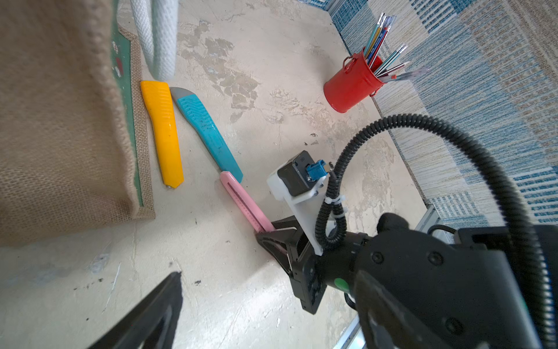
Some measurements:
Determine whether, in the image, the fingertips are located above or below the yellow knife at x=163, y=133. below
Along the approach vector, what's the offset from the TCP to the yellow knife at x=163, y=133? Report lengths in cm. 18.8 cm
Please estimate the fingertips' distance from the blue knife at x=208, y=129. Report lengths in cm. 23.5 cm
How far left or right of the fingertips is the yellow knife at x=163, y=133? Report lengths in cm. left 14.0 cm
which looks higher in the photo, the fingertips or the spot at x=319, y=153 the spot at x=319, y=153
